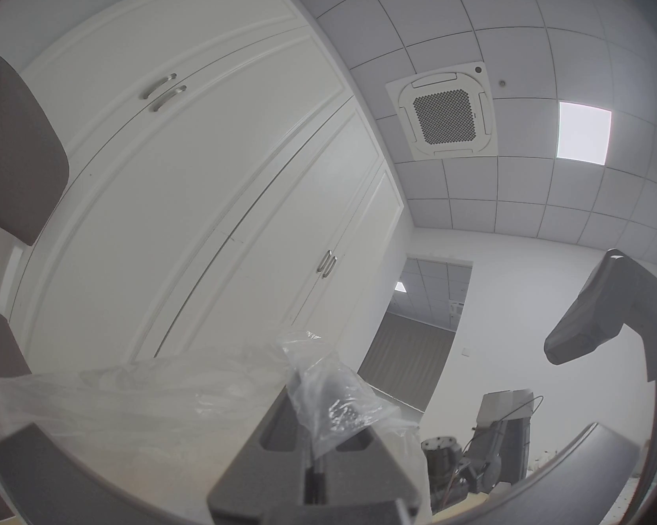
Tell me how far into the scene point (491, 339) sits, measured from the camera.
It's about 176.9 centimeters away.
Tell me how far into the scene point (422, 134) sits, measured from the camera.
It's about 174.0 centimeters away.
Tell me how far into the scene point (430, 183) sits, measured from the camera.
It's about 227.4 centimeters away.
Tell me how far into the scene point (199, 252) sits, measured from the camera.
It's about 47.6 centimeters away.
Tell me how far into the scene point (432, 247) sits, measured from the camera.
It's about 277.1 centimeters away.
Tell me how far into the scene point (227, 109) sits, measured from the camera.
It's about 45.5 centimeters away.
